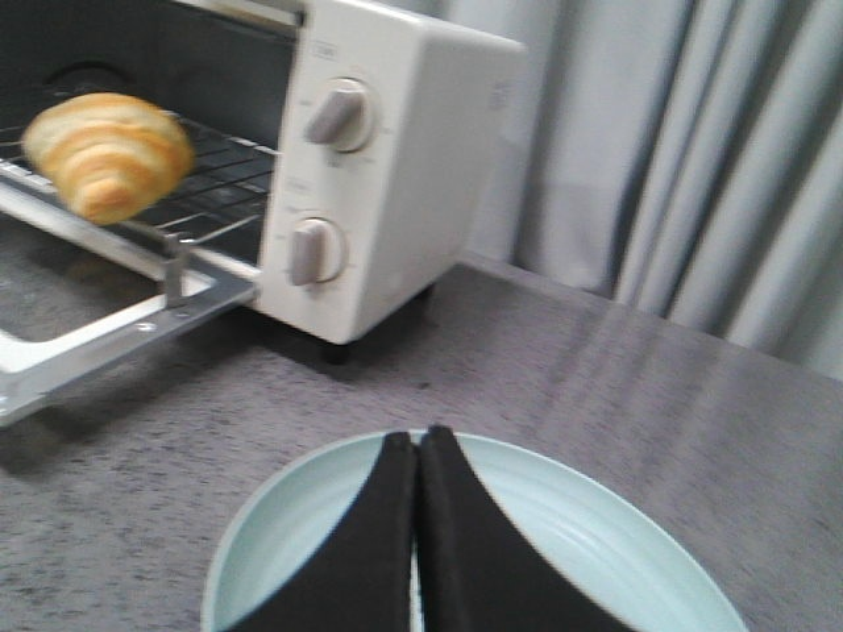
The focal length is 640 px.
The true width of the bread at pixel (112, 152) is 7 centimetres.
